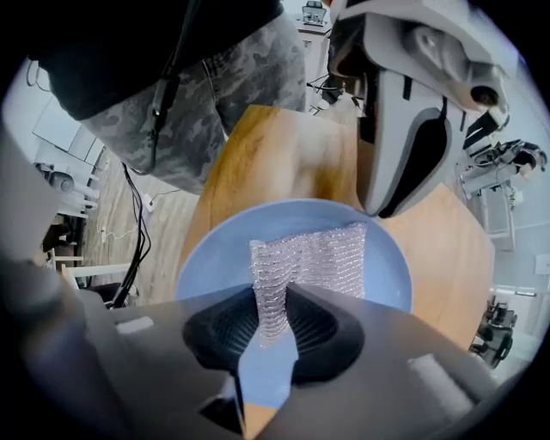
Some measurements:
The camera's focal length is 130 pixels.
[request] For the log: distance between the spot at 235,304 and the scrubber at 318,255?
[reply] 3.2 inches
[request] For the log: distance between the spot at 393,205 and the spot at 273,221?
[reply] 4.0 inches
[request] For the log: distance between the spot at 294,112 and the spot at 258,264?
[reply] 8.5 inches
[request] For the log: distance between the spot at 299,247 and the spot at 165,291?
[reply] 59.0 inches
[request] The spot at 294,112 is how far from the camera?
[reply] 6.5 inches
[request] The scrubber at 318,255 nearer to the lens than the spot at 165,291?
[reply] Yes
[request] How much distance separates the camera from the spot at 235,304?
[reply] 2.8 inches
